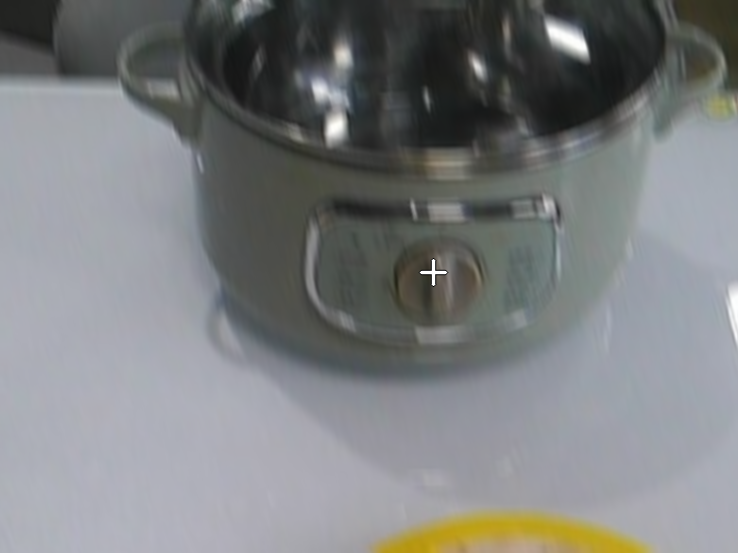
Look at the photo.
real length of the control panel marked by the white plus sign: 12.0 cm.
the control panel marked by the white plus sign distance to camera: 48.1 cm.
